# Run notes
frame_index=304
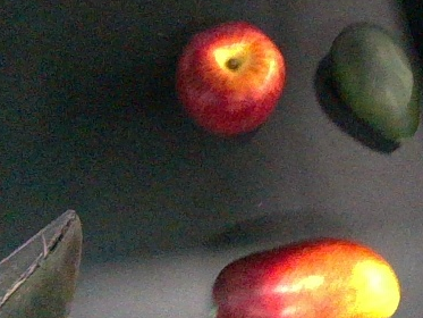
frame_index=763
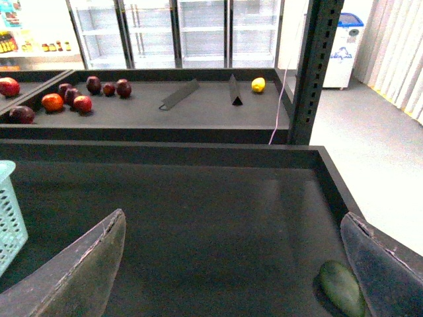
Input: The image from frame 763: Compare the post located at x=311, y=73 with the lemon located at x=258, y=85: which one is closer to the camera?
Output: That's the post.
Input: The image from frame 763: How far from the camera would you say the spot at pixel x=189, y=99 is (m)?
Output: Roughly 1.280 m from the viewpoint.
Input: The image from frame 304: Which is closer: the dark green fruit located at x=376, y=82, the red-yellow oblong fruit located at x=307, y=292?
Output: Going with the red-yellow oblong fruit.
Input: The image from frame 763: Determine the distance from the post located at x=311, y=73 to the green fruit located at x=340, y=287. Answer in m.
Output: I'd say 0.503 m.
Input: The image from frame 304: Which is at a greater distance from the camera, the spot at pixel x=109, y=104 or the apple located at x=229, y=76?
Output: The spot at pixel x=109, y=104.
